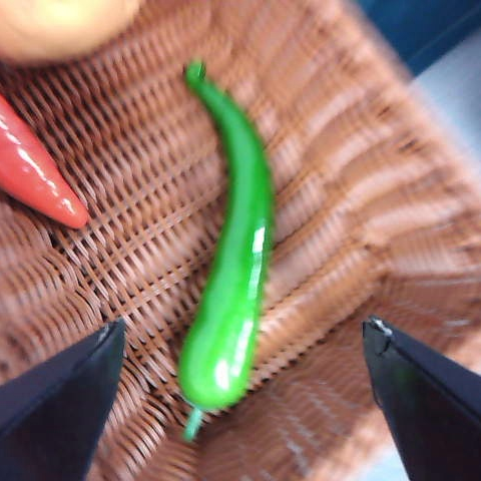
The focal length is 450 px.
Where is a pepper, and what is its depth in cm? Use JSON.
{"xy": [230, 261], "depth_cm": 20.2}
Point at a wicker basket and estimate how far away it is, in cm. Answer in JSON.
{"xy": [389, 209], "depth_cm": 21.8}
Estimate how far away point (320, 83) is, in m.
0.212
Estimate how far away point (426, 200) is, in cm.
20.2
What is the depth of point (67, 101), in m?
0.233
